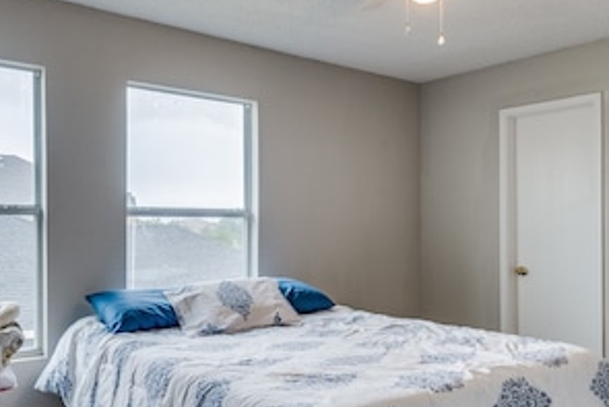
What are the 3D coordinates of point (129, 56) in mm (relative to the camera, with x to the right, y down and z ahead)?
(-1000, -823, 3602)

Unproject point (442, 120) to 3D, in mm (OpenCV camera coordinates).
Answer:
(1108, -648, 5038)

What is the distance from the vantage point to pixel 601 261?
13.1ft

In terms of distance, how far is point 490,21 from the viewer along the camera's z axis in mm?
3714

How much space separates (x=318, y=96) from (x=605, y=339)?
253cm

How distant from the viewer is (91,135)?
341cm

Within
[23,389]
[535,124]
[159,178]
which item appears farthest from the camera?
[535,124]

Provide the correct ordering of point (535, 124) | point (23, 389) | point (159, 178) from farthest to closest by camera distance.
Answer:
point (535, 124) → point (159, 178) → point (23, 389)

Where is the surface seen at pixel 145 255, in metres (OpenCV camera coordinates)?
(-0.94, 0.31, 3.64)

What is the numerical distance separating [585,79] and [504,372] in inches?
107

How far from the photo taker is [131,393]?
2415 mm

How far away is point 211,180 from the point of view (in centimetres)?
397

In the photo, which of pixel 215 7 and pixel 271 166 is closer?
pixel 215 7

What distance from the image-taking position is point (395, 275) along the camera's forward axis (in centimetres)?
493

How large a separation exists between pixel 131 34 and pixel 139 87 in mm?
297

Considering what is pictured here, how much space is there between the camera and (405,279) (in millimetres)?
5006

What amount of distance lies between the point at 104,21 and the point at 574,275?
3.35 m

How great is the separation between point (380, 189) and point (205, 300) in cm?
212

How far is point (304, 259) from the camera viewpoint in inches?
171

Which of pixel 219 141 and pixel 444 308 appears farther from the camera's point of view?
pixel 444 308

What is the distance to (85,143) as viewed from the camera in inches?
133

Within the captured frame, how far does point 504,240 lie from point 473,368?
2.62 meters

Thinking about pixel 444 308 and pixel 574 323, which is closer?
pixel 574 323
